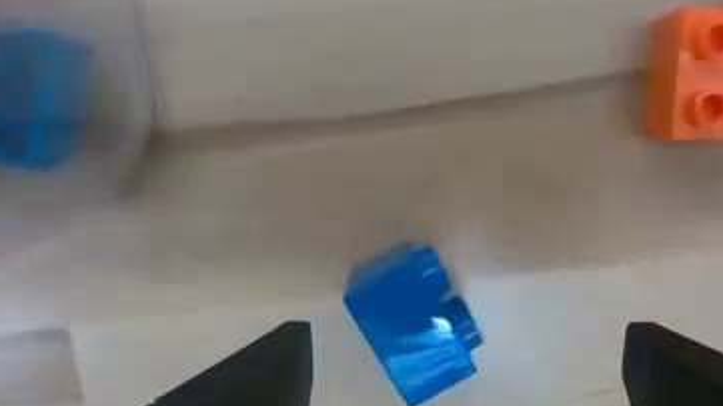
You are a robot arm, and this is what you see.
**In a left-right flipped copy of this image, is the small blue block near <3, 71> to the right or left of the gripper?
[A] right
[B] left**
[A]

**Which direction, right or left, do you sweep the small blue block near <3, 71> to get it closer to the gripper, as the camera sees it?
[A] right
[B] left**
[A]

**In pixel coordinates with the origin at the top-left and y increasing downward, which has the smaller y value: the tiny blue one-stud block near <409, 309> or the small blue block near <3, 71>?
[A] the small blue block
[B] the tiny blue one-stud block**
[A]

